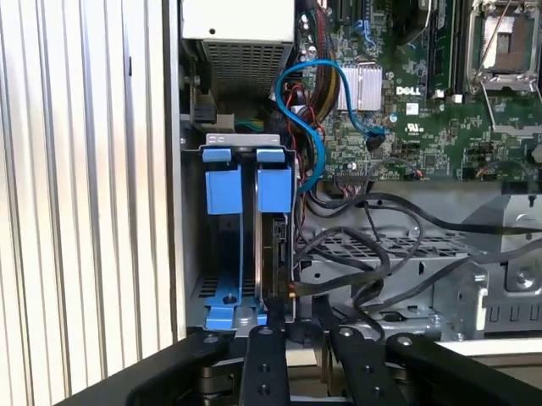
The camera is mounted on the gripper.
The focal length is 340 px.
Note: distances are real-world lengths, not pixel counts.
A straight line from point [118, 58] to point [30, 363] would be 33.0 centimetres long.
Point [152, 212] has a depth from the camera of 35.0 centimetres.
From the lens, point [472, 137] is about 35.5 centimetres away.
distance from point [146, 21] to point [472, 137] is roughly 35.9 centimetres
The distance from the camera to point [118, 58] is 33.1 centimetres.
